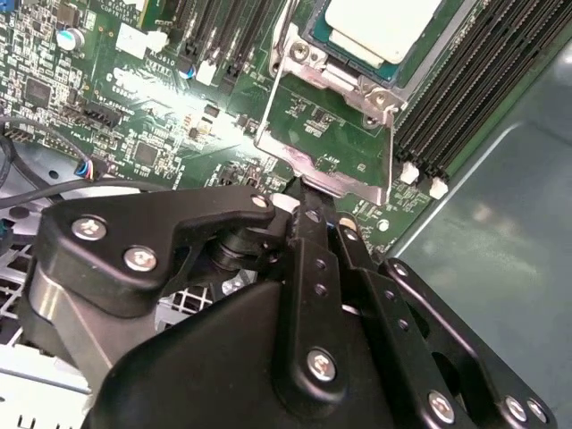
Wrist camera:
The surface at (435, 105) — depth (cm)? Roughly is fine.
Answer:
18
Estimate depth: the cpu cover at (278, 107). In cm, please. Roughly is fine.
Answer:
18
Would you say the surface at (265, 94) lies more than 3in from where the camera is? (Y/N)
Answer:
Y
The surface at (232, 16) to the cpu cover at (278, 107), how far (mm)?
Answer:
47
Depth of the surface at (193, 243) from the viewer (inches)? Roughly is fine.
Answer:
4
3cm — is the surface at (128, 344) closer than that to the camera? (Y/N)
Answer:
N
